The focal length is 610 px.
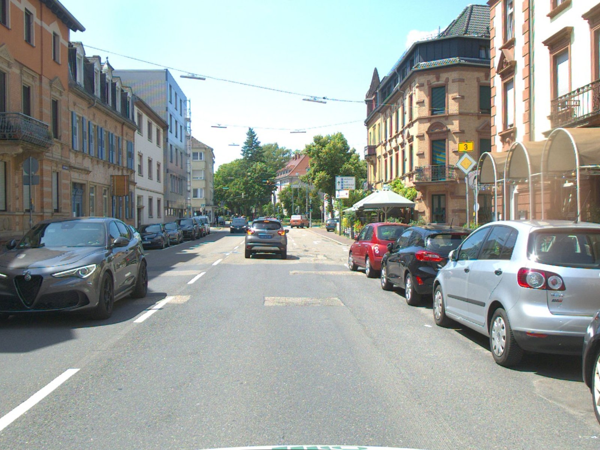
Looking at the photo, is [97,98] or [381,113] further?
[381,113]

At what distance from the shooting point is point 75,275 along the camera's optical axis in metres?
9.57

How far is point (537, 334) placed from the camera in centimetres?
607

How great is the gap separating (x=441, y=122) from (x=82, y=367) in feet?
119

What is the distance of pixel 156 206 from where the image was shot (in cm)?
5250

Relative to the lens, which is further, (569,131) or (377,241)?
(377,241)

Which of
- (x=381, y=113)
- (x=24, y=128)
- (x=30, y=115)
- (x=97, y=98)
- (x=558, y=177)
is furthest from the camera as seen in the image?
(x=381, y=113)

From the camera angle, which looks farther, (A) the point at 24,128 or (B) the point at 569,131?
(A) the point at 24,128

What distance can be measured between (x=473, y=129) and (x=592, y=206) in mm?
22708

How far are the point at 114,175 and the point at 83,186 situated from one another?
243 inches

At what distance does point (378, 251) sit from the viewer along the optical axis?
17.1 m

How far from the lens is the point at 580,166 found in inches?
550

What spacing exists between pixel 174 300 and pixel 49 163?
60.5ft

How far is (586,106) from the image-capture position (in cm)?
1878

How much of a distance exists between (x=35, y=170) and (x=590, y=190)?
1861 cm

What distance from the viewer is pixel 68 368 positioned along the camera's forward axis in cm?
632

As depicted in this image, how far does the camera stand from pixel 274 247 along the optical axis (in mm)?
24212

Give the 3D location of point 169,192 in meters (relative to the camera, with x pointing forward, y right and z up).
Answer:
(56.67, -12.27, 2.87)

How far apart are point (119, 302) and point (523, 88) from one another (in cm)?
1846

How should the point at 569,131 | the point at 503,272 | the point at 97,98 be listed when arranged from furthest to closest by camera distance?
the point at 97,98 → the point at 569,131 → the point at 503,272

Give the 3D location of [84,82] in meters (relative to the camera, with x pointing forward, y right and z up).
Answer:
(32.10, -11.52, 7.27)

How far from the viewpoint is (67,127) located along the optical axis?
29567mm

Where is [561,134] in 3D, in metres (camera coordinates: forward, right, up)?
(15.37, 6.58, 2.17)
